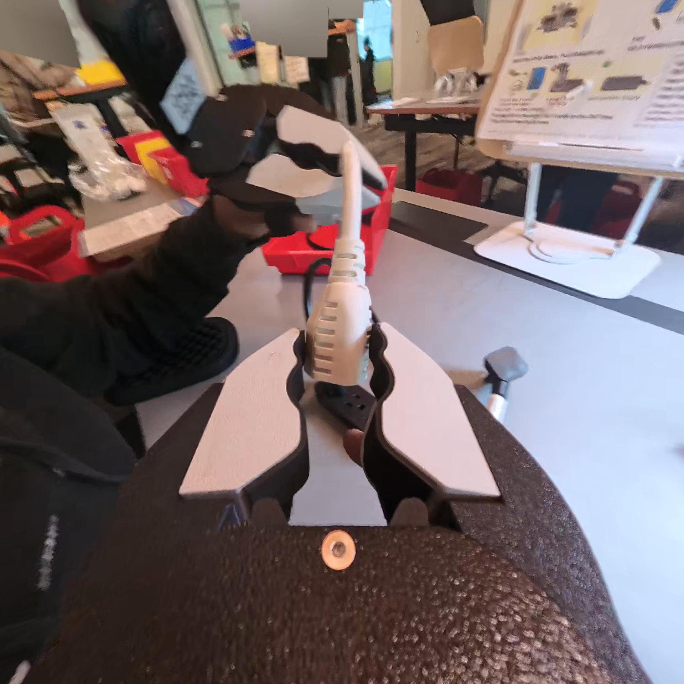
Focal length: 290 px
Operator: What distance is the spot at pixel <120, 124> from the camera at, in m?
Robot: Roughly 2.245 meters.
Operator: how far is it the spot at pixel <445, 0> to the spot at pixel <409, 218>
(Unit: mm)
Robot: Roughly 1725 millimeters.
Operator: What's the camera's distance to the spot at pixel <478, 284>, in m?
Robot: Roughly 0.459 meters.
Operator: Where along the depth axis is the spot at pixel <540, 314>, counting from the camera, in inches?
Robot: Roughly 15.4 inches.
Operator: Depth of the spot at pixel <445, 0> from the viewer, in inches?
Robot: Roughly 58.3 inches.
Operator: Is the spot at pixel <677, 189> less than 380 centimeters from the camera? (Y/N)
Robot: Y.
